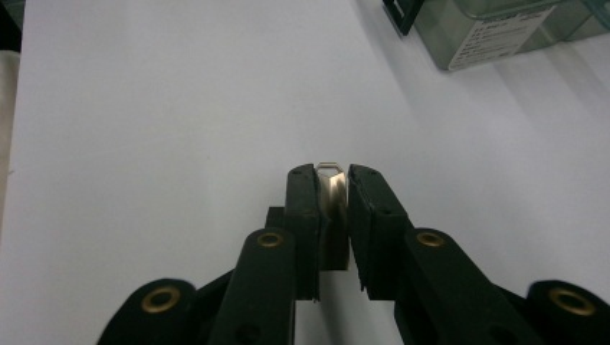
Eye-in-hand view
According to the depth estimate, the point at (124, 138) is one hundred thirty-two millimetres from the camera.
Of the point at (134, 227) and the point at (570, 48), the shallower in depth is the point at (134, 227).
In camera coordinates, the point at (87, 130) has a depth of one hundred thirty-four millimetres.
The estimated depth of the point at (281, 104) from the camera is one hundred thirty-eight millimetres.
